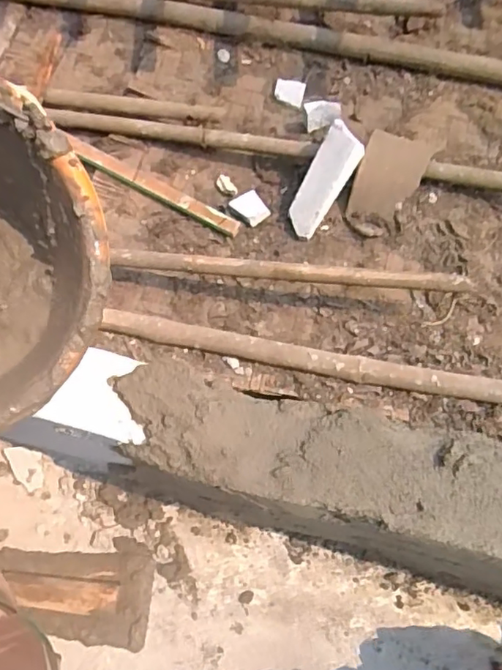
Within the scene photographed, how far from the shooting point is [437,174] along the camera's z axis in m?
1.38

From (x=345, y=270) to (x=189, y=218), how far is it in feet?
1.51

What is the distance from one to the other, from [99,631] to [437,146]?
131.7 centimetres

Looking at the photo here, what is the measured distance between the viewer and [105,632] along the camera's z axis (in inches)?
23.73

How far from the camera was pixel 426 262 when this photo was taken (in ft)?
4.41

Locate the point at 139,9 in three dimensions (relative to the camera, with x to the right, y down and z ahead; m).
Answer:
(-0.316, -0.914, 1.671)

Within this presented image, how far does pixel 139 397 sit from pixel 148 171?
3.646 feet

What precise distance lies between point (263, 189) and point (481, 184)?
0.53 metres

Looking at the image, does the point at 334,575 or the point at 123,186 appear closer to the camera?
the point at 334,575

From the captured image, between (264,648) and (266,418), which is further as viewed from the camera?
(264,648)

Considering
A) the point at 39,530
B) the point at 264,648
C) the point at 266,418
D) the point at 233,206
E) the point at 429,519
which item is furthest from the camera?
the point at 233,206

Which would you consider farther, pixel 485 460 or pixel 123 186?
pixel 123 186

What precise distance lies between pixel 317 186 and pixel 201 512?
915 mm

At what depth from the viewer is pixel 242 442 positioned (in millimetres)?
458

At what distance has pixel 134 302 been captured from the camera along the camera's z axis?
133.8cm

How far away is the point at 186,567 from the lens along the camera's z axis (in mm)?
632

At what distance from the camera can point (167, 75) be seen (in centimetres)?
160.6

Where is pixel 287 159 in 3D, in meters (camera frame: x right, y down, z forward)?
(0.091, -0.438, 1.464)

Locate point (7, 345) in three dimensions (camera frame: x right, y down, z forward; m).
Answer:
(-0.188, 0.009, 0.434)

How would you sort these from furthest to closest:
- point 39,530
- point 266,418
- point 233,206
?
point 233,206, point 39,530, point 266,418

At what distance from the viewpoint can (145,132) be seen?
1.49m

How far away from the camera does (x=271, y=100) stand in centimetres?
157.6

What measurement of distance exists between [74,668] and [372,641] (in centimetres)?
33.2
